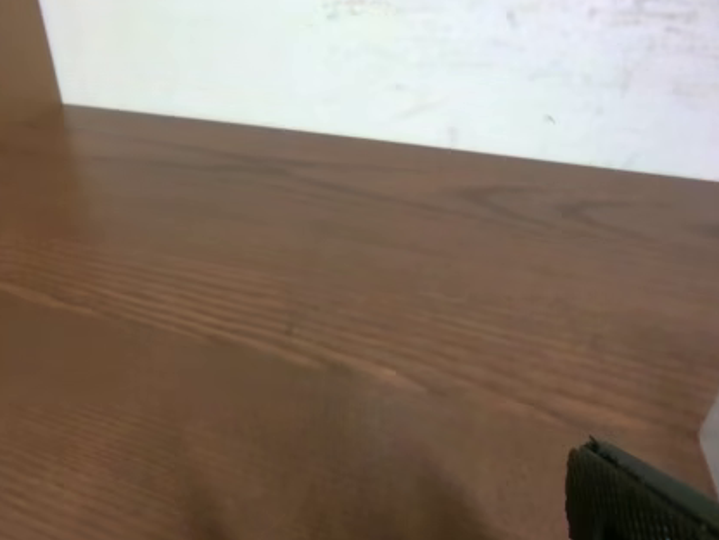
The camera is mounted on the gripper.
Is the spot at 505,132 set back farther from the camera than the spot at 351,257? Reply YES or NO.
Answer:
YES
The spot at 251,6: less than 0.3 m from camera? Reply YES or NO.
Answer:
NO
What's the distance to the spot at 401,87 from the camera position? Use a full sentence.
Answer:
The distance from the camera to the spot at 401,87 is 0.587 m.
